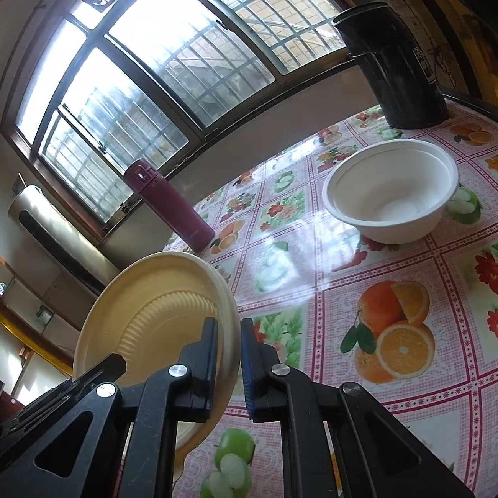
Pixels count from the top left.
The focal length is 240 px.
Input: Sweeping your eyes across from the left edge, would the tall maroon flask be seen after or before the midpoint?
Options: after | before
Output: before
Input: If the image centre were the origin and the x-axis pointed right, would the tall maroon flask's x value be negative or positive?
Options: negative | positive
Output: negative
